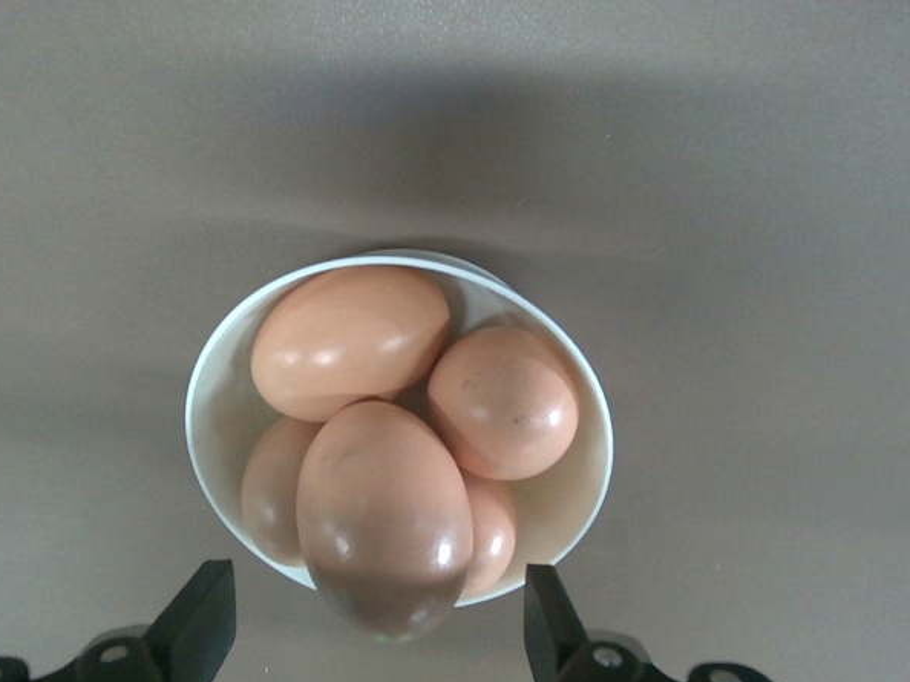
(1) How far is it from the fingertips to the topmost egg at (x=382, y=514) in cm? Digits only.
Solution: 3.3
